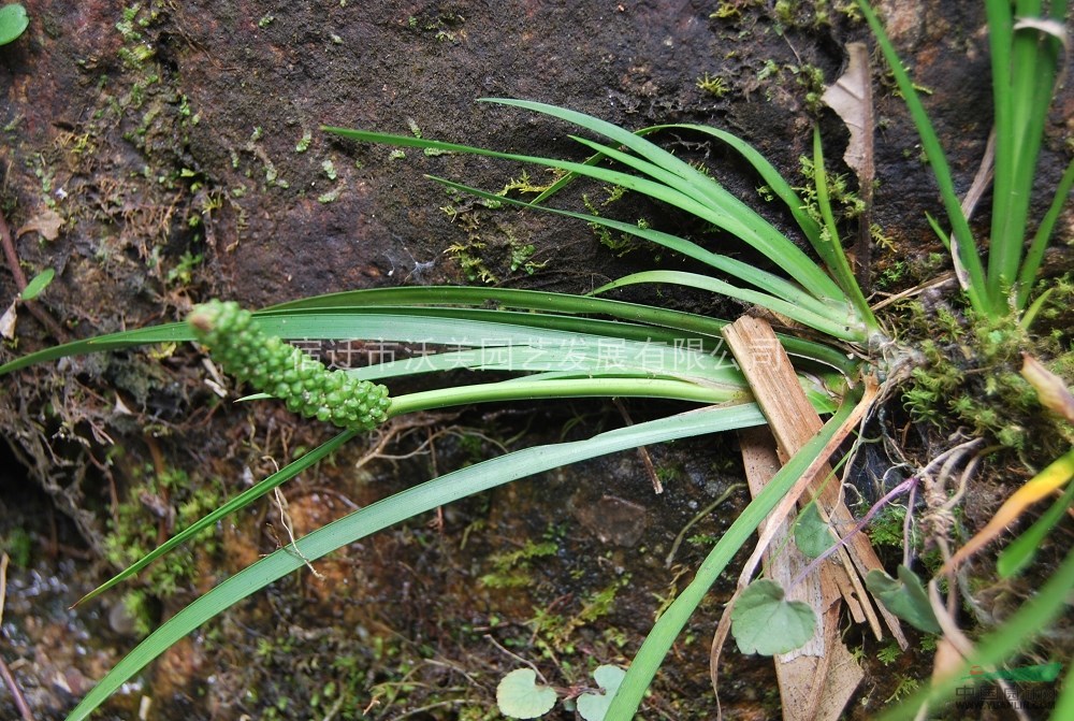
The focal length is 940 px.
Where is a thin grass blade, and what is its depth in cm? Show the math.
Location: (228, 508)
Opposite edges: (75, 603), (357, 431)
Apparent size = sqrt((357 - 75)^2 + (603 - 431)^2) = 330 px
Actual size ≈ 8.8 cm
Distance = focal length * actual size / apparent size = 940 * 8.8 / 330 = 25.1 cm
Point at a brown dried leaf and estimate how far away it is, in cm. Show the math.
Location: (855, 111)
Opposite edges: (850, 43), (862, 187)
Apparent size = sqrt((862 - 850)^2 + (187 - 43)^2) = 144 px
Actual size ≈ 4.1 cm
Distance = focal length * actual size / apparent size = 940 * 4.1 / 144 = 26.8 cm
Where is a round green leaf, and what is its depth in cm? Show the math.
Location: (770, 620)
Opposite edges: (731, 611), (812, 631)
Apparent size = sqrt((812 - 731)^2 + (631 - 611)^2) = 83 px
Actual size ≈ 2.1 cm
Distance = focal length * actual size / apparent size = 940 * 2.1 / 83 = 23.8 cm
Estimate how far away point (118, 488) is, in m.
0.36
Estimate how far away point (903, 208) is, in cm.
27.2
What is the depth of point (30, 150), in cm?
32.3
